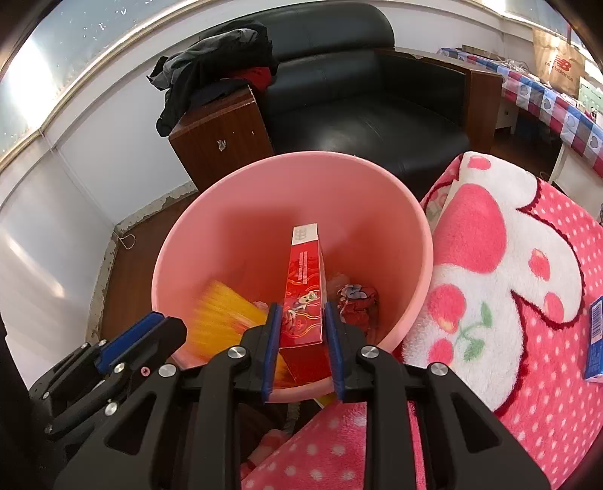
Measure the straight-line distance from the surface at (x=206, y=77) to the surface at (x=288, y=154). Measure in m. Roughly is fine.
0.47 m
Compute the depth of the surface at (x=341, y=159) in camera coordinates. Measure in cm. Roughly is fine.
21 cm
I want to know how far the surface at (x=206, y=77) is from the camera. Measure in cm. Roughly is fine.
44 cm
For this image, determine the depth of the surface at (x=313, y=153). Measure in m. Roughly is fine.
0.22 m
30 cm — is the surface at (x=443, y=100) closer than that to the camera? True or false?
False
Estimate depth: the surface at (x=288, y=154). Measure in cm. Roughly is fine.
23 cm
